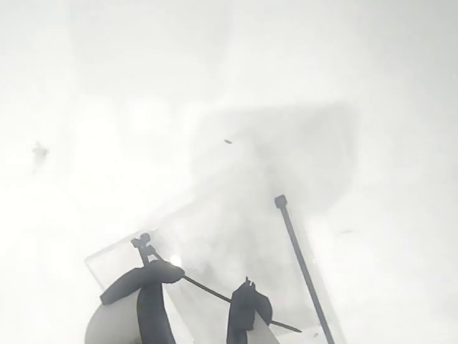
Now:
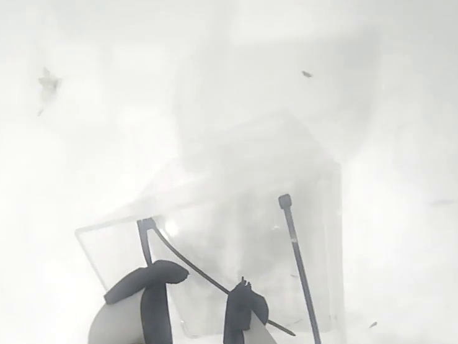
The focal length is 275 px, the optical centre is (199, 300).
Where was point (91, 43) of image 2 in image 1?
[71, 123]
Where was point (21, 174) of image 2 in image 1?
[17, 220]
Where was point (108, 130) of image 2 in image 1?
[86, 184]
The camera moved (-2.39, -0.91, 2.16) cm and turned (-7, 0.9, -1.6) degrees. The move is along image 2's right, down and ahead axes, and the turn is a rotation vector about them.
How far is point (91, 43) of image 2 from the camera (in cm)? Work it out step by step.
Match in image 1: (71, 123)
Lens distortion: small
Without the rotation = (71, 123) rotated by (7, -0.9, 1.6) degrees = (59, 65)
Shift in x = 59 - 91 = -32 px
Pixels from centre = 59 - 199 = -140 px
Depth = (focal length * move right - pixels from centre * move ahead) / shift = (275 * (-2.39) - (-140) * 2.16) / (-32) = (-657.25 - (-302.4)) / (-32) = -354.85 / (-32) = 11.1 cm
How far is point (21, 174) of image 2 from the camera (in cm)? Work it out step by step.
Match in image 1: (17, 220)
Lens distortion: small
Without the rotation = (17, 220) rotated by (7, -0.9, 1.6) degrees = (5, 175)
Shift in x = 5 - 21 = -16 px
Pixels from centre = 5 - 199 = -194 px
Depth = (focal length * move right - pixels from centre * move ahead) / shift = (275 * (-2.39) - (-194) * 2.16) / (-16) = (-657.25 - (-419.04)) / (-16) = -238.21 / (-16) = 14.9 cm
